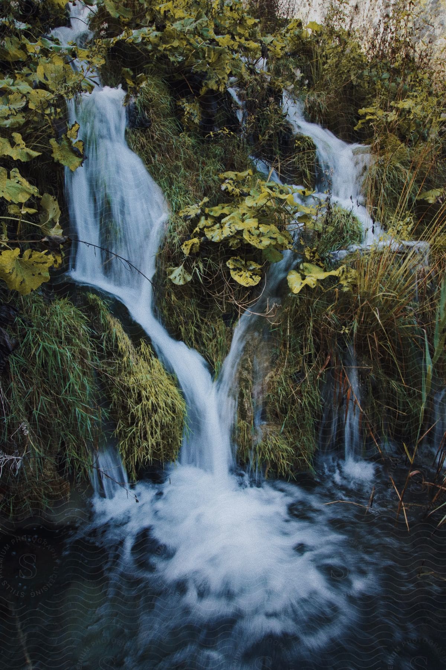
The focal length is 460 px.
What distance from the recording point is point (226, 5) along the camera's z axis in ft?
13.6

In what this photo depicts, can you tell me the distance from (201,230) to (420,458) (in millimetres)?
2070

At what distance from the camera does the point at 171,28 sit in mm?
3566

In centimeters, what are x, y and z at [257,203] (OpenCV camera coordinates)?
(23, -88, 308)

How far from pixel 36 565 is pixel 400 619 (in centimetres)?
170

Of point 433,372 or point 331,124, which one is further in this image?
point 331,124

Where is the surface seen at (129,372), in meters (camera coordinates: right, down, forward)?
(-0.56, 0.22, 2.76)

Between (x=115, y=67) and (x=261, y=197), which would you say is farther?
(x=115, y=67)

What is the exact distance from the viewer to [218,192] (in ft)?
11.2

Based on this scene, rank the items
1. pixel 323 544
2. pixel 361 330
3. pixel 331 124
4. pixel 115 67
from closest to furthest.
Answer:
pixel 323 544
pixel 361 330
pixel 115 67
pixel 331 124

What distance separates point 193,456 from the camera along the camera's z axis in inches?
112

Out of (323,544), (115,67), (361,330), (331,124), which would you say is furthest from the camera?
(331,124)

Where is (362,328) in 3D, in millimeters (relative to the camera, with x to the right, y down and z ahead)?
(892, -44, 2949)

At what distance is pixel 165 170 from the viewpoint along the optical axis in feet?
11.3

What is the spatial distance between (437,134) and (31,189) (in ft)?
12.3

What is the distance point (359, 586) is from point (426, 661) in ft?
1.26

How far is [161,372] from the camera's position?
2.86 metres

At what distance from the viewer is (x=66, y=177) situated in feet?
10.5

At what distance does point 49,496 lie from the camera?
247 centimetres

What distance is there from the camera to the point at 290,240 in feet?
10.4

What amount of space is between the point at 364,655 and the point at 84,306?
90.2 inches

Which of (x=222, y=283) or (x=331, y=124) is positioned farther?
(x=331, y=124)

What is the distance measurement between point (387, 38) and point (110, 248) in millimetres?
4456
